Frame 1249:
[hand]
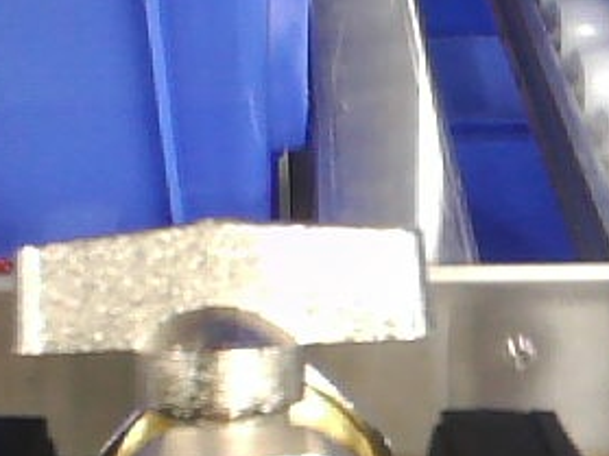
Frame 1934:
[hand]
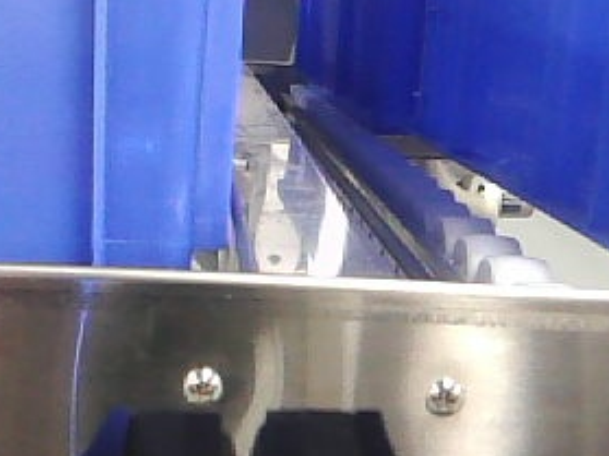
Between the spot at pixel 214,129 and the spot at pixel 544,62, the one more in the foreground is the spot at pixel 214,129.
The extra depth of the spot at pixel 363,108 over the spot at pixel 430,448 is 20 inches.
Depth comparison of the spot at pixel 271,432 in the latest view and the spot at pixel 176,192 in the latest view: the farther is the spot at pixel 176,192 in the latest view.
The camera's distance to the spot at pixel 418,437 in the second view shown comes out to 11 inches.
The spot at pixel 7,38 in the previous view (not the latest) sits 10 inches from the camera.
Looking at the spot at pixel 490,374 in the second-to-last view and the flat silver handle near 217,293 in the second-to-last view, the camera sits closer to the flat silver handle near 217,293 in the second-to-last view.
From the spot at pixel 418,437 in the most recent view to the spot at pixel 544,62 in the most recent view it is 9 inches.
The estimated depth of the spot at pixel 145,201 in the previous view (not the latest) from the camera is 11 inches.
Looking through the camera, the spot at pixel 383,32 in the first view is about 13 inches away.
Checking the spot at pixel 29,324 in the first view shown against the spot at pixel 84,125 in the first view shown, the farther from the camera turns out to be the spot at pixel 84,125 in the first view shown.
